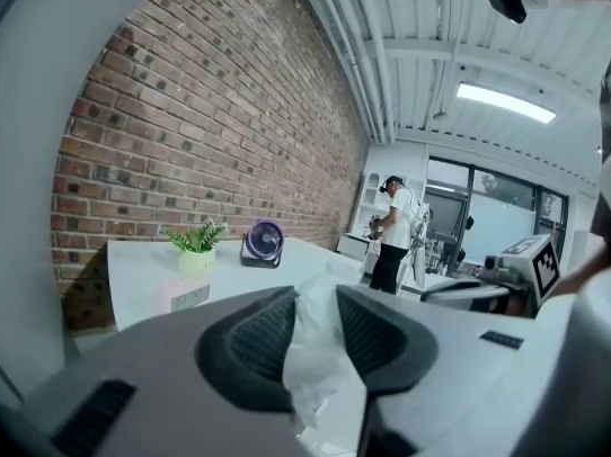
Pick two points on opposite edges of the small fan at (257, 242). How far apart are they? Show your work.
True size ≈ 16.3 cm
Endpoints: (242, 241), (282, 245)
Size in pixels = √((282 - 242)² + (245 - 241)²) = 40 px
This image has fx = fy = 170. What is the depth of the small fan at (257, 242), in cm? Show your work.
Distance = focal length · true size / size in pixels = 170 · 16.3 / 40 = 69.3 cm
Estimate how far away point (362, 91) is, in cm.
172.8
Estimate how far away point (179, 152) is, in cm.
54.7
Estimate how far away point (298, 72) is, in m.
0.972
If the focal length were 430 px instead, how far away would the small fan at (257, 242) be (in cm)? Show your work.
Distance = focal length · true size / size in pixels = 430 · 16.3 / 40 = 175.2 cm
